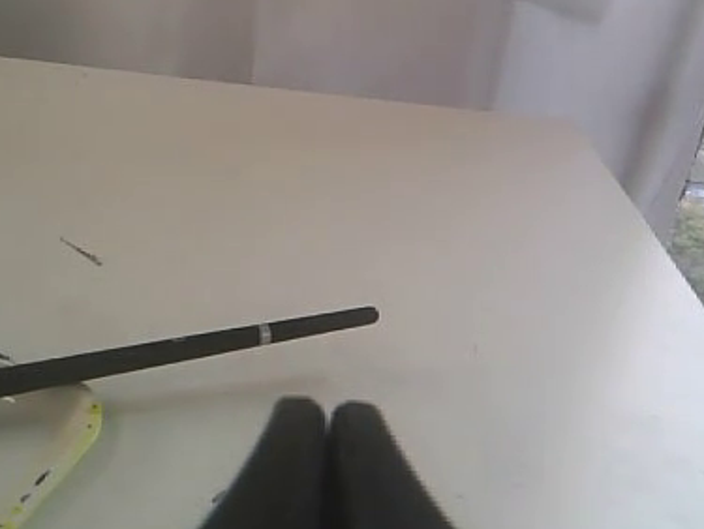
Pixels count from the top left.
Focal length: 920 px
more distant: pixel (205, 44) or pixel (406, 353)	Pixel (205, 44).
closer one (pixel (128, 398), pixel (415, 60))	Pixel (128, 398).
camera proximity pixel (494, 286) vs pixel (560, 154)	Pixel (494, 286).
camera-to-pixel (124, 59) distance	781 millimetres.
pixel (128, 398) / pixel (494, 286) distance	233 millimetres.
